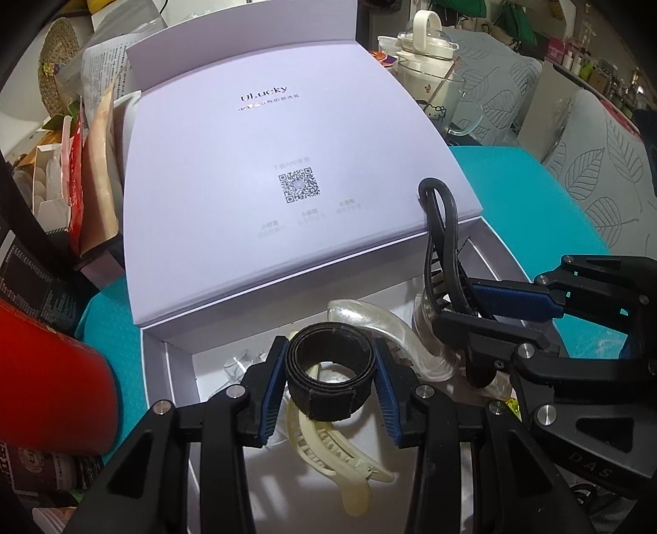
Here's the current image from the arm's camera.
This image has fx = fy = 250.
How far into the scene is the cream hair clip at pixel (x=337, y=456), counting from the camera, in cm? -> 9.7 centimetres
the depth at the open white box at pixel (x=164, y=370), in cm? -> 11.5 centimetres
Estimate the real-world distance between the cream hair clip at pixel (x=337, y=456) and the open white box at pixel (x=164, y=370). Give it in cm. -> 10.4 centimetres
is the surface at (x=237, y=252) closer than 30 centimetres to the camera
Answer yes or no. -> Yes
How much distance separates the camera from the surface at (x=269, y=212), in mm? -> 123 millimetres
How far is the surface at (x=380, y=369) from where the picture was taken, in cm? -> 9.4 centimetres
